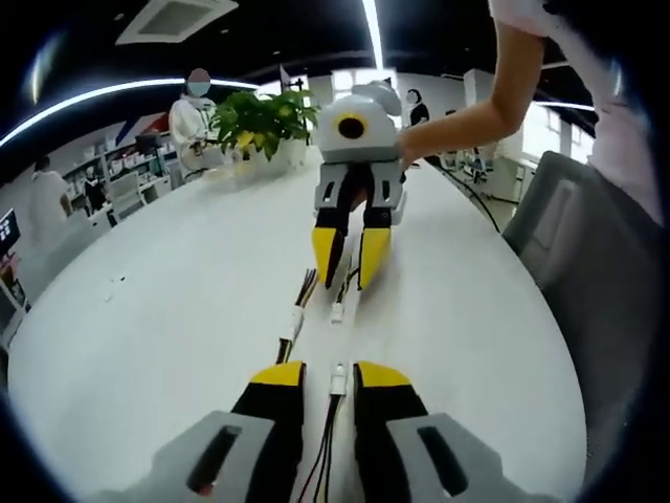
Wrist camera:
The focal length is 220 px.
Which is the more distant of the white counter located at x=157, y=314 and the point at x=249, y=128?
The point at x=249, y=128
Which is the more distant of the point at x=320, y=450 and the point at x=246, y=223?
The point at x=246, y=223
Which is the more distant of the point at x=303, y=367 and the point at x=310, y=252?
The point at x=310, y=252
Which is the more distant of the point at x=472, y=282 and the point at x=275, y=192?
The point at x=275, y=192
